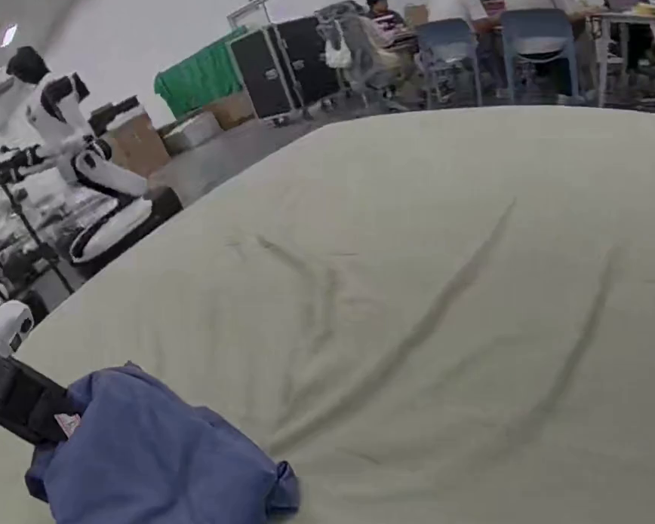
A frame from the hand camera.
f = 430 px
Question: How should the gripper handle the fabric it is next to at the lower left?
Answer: Pinch a fold of the fabric firmly and lift it slowly so it doesn't snag or slip.

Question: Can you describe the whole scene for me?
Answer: A large surface with a pale, wrinkled covering fills most of the view, with a bunched piece of blue fabric by a dark gripper at the lower left. Behind it, a white and black robot stands on the left, near cardboard boxes, a green cover and black cases. People are sitting on chairs at tables along the back of the room.

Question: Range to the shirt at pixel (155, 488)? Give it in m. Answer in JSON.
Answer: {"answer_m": 0.25}

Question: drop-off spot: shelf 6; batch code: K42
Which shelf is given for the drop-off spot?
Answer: The drop-off spot is shelf 6.

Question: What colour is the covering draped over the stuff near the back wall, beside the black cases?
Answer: It is green.

